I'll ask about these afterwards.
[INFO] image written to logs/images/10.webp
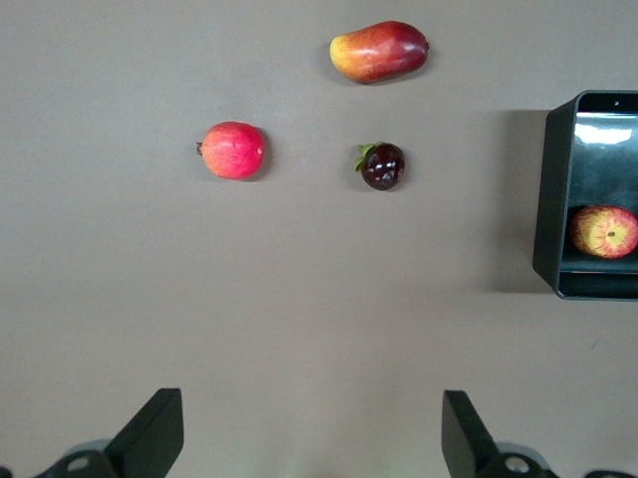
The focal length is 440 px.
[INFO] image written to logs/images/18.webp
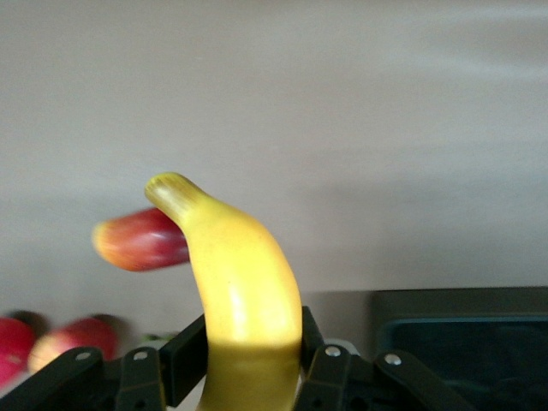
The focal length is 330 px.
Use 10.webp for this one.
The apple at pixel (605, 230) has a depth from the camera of 21 inches.
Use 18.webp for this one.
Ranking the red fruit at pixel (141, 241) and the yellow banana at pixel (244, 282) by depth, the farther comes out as the red fruit.
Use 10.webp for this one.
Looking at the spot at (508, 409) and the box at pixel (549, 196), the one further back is the spot at (508, 409).
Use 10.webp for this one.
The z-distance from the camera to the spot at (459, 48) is 23 inches.
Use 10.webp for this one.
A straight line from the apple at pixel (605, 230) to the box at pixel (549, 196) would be 3 inches long.
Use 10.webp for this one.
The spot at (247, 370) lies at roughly 27 inches from the camera.
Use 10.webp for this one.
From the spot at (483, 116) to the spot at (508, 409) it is 17 inches.
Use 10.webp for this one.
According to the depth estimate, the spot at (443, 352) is 26 inches from the camera.
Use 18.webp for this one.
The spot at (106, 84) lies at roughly 15 inches from the camera.
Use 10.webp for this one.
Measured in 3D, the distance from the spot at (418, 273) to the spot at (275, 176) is 10 inches.
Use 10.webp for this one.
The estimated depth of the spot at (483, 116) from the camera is 23 inches.
